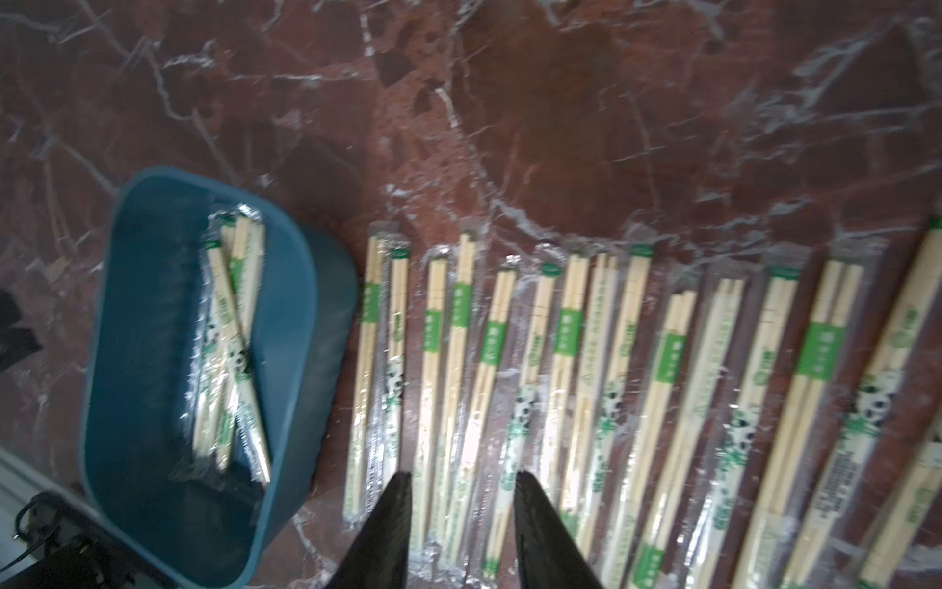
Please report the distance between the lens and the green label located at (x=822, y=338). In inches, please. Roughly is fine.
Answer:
7in
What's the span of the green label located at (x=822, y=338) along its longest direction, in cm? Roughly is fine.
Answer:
3cm
